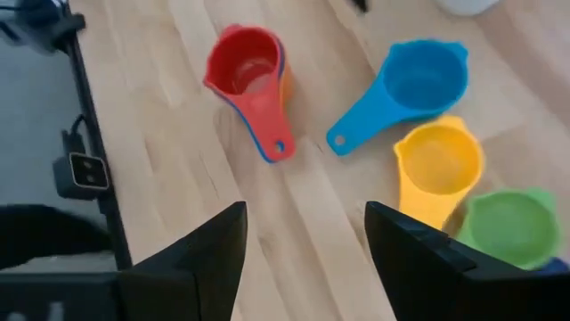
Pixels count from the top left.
If the dark blue measuring cup at (419,86) were pushed sideways toward the image's middle, would it go right or left? Format: JSON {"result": "left"}
Taking leftward in the camera view as positive, is the sideways position of the green cup at (509,230) minus that of the gripper negative or positive? Format: JSON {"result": "negative"}
If the arm picks up objects in order from the left of the image to the right, which does it grab first, the dark blue measuring cup at (419,86) or the green cup at (509,230)? Format: JSON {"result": "the dark blue measuring cup"}
